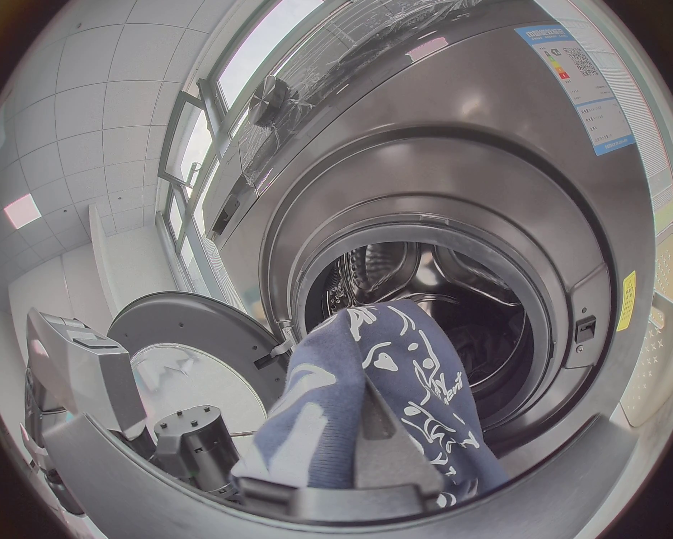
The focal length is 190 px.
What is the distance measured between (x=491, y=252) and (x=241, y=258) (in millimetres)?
335

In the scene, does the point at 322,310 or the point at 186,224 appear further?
the point at 186,224

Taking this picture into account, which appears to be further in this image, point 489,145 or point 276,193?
point 276,193

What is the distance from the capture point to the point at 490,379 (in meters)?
0.20

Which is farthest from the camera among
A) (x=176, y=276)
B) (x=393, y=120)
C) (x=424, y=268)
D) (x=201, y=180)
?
(x=176, y=276)

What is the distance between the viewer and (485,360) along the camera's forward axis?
0.24 meters

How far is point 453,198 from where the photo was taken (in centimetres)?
11.9

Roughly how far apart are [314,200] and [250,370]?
272mm

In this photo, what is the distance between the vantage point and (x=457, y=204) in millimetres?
119

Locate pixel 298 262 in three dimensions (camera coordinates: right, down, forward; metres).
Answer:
(-0.047, -0.009, 0.230)

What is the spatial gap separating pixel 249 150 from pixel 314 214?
0.416ft

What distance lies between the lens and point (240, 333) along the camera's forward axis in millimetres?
265

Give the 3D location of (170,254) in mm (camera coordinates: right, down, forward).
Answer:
(-2644, -240, 2353)

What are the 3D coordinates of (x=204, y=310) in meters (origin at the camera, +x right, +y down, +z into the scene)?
(-0.208, 0.065, 0.254)

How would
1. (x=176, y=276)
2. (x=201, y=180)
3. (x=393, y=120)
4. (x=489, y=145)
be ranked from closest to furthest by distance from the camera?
(x=489, y=145) → (x=393, y=120) → (x=201, y=180) → (x=176, y=276)

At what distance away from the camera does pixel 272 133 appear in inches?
6.53

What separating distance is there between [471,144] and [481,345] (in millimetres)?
305

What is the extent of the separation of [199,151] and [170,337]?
2.02 metres

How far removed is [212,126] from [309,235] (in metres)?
1.64

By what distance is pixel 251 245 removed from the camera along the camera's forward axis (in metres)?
0.27

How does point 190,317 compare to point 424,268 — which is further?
point 424,268

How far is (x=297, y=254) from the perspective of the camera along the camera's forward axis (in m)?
0.23

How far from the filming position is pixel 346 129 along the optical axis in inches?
5.30
